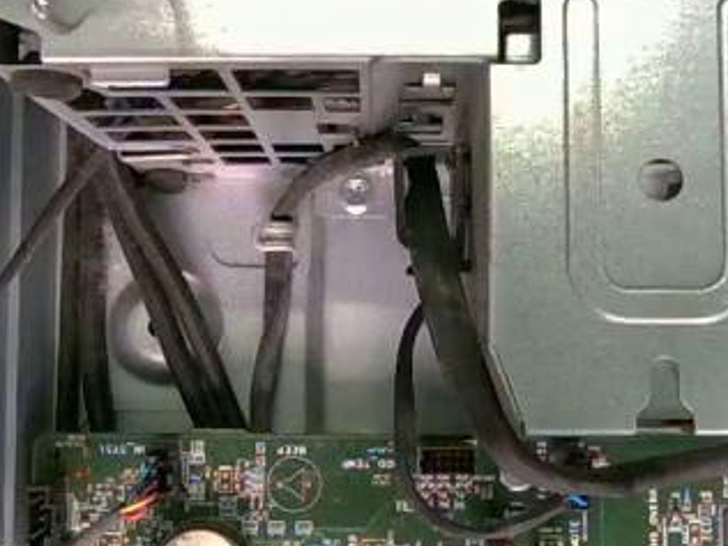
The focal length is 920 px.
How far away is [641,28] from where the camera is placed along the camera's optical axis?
0.421ft

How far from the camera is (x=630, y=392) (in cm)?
12.6

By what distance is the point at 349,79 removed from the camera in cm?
14.5

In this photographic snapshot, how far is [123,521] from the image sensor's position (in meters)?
0.206

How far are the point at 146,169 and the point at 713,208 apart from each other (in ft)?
0.454

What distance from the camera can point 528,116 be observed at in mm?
128

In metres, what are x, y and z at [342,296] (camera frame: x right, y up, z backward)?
(-0.005, -0.006, -0.223)

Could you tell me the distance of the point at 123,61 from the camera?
0.434 feet

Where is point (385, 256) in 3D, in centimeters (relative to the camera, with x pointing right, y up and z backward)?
(0.5, 0.4, -22.3)

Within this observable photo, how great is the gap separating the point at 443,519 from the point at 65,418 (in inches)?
3.59

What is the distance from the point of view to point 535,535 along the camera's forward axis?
20.5 cm

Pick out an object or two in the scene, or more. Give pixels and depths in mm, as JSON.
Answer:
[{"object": "metal drive cage", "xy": [643, 58], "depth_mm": 128}]

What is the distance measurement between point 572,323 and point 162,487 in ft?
0.335

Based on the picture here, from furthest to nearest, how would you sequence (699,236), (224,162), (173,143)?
(224,162) → (173,143) → (699,236)

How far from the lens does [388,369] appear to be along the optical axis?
22.2cm

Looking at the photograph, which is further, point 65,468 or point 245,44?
point 65,468

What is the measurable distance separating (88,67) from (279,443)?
10.2 centimetres

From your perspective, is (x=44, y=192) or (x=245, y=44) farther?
(x=44, y=192)
